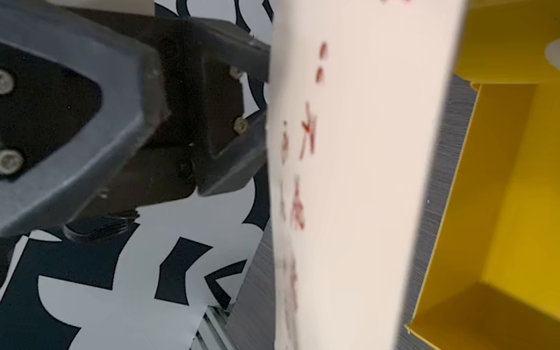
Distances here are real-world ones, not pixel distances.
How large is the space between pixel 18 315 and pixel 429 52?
746 mm

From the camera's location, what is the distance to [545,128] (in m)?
0.286

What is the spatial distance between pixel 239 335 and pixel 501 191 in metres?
0.487

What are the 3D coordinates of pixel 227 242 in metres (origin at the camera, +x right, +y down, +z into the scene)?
(-0.083, 0.103, 0.779)

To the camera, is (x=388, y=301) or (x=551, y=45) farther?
(x=551, y=45)

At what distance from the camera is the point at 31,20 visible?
118 mm

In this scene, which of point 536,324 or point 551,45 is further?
point 536,324

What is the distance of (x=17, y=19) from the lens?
0.396ft

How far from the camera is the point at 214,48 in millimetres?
163

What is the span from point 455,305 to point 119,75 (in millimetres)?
272

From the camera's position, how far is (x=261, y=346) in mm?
637

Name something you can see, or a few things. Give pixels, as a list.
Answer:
- postcard (361, 151)

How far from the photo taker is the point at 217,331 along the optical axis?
0.742 metres

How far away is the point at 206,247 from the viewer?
76.5 centimetres

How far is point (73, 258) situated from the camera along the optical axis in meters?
0.683

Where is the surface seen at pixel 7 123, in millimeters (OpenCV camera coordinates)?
(-75, -14, 136)

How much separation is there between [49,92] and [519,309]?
28.7cm
